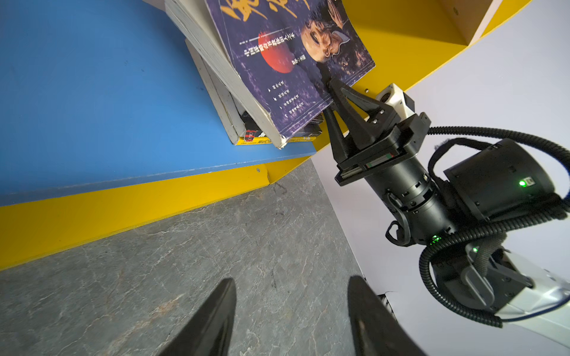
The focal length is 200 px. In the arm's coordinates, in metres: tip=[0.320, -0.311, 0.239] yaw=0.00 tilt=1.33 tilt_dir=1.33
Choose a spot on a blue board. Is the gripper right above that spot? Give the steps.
Blue board: at (109, 119)
Where the gripper would land: (134, 341)
Gap right in the picture ≈ -0.108 m
Gap up in the picture ≈ 0.102 m
Picture right, in the arm's axes = (cos(yaw), sin(yaw)) = (cos(0.00), sin(0.00)) = (1.000, 0.000)
Picture up, in the arm's axes = (-sin(yaw), cos(yaw)) = (0.000, 1.000)
Move = gap right · picture right + gap up · picture up = -0.108 · (1.000, 0.000) + 0.102 · (0.000, 1.000) = (-0.108, 0.102) m
Target = tip + move = (0.320, -0.311) + (-0.108, 0.102) = (0.212, -0.209) m
Distance to move = √((-0.108)² + 0.102²) = 0.149 m
Lined up (within 0.02 m)? 0.149 ≥ 0.02, so no
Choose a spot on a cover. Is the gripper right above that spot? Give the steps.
Cover: at (286, 40)
Where the gripper would land: (134, 341)
Gap right in the picture ≈ -0.034 m, ignoring height (the point only appears right of the landing spot because of the viewpoint)
Gap up in the picture ≈ 0.195 m
Picture right, in the arm's axes = (cos(yaw), sin(yaw)) = (cos(0.00), sin(0.00)) = (1.000, 0.000)
Picture up, in the arm's axes = (-sin(yaw), cos(yaw)) = (0.000, 1.000)
Move = gap right · picture right + gap up · picture up = -0.034 · (1.000, 0.000) + 0.195 · (0.000, 1.000) = (-0.034, 0.195) m
Target = tip + move = (0.320, -0.311) + (-0.034, 0.195) = (0.286, -0.116) m
Distance to move = √((-0.034)² + 0.195²) = 0.198 m
Lined up (within 0.02 m)? 0.198 ≥ 0.02, so no
